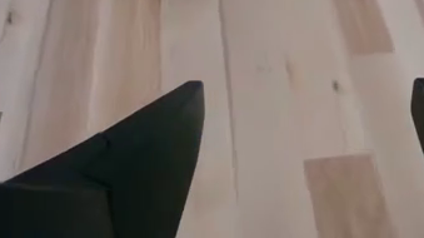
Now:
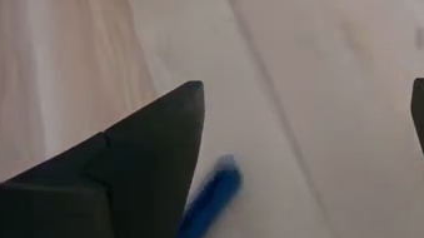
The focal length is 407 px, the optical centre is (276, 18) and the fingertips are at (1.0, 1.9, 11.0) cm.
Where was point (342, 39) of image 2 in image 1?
[284, 73]
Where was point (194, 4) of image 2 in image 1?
[200, 27]
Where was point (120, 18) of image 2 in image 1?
[152, 24]
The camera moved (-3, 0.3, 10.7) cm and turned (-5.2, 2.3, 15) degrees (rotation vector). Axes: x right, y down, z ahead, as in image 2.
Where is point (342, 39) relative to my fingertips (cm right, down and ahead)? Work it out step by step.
Same point in image 1: (284, 73)
Lens distortion: small
Corrected for the turn = (284, 73) rotated by (5.2, -2.3, -15) degrees = (277, 34)
Shift in x = 277 − 342 = -65 px
Pixels from centre = 277 − 276 = 1 px
Depth = (focal length × move right − pixels from centre × move ahead) ÷ shift = (407 × (-3) − 1 × 10.7) ÷ (-65) = (-1221 − 10.7) ÷ (-65) = -1231.7 ÷ (-65) = 18.9 cm
Right of the camera = (x − centre x) × depth ÷ focal length = (342 − 276) × 18.9 ÷ 407 = 3.1 cm
Down from the camera = (y − centre y) × depth ÷ focal length = (39 − 18) × 18.9 ÷ 407 = 1.0 cm
From the fingertips = (right, down, depth) − fingertips = (3.1, 1.0, 18.9) − (1.0, 1.9, 11.0) = (2.1, -0.9, 7.9) cm
Between the fingers? no
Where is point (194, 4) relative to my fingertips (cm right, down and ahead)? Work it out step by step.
Same point in image 1: (200, 27)
Lens distortion: small
Corrected for the turn = (200, 27) rotated by (5.2, -2.3, -15) degrees = (183, 12)
Shift in x = 183 − 194 = -11 px
Pixels from centre = 183 − 276 = -93 px
Depth = (focal length × move right − pixels from centre × move ahead) ÷ shift = (407 × (-3) − (-93) × 10.7) ÷ (-11) = (-1221 − (-995.1)) ÷ (-11) = -225.9 ÷ (-11) = 20.5 cm
Right of the camera = (x − centre x) × depth ÷ focal length = (194 − 276) × 20.5 ÷ 407 = -4.1 cm
Down from the camera = (y − centre y) × depth ÷ focal length = (4 − 18) × 20.5 ÷ 407 = -0.7 cm
From the fingertips = (right, down, depth) − fingertips = (-4.1, -0.7, 20.5) − (1.0, 1.9, 11.0) = (-5.1, -2.6, 9.5) cm
Between the fingers? no
